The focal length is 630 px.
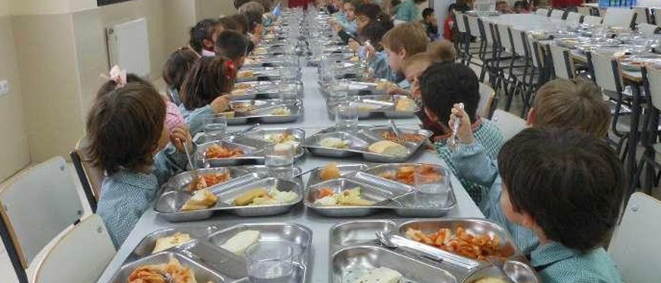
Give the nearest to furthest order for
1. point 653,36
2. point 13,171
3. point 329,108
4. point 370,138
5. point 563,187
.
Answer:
1. point 563,187
2. point 370,138
3. point 329,108
4. point 13,171
5. point 653,36

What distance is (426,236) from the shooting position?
1.48 m

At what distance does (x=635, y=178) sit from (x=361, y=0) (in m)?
4.79

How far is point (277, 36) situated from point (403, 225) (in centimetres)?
476

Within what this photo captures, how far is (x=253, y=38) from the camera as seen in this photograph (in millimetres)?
5637

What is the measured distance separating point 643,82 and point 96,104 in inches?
113

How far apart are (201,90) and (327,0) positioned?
27.0 ft

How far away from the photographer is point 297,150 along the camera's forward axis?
2.25 metres

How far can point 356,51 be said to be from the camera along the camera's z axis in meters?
4.77

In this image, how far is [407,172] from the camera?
6.39 ft

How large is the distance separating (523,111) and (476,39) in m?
3.72

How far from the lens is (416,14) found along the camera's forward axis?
951cm

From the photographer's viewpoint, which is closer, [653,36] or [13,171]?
[13,171]

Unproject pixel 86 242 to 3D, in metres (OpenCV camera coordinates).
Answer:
(-0.58, 0.24, 1.50)

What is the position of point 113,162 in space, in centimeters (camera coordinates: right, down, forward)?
(-64, 6, 185)

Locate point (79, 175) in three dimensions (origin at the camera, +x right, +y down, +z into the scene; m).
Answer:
(-0.87, 0.12, 2.18)

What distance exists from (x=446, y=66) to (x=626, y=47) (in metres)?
3.21

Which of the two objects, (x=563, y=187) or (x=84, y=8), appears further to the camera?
(x=84, y=8)

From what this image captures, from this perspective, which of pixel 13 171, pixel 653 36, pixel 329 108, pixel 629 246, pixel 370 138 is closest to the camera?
pixel 629 246

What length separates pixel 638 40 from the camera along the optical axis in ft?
17.4

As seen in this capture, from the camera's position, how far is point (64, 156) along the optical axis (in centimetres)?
462

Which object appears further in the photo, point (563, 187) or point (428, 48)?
point (428, 48)

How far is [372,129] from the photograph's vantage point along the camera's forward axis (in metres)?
2.47
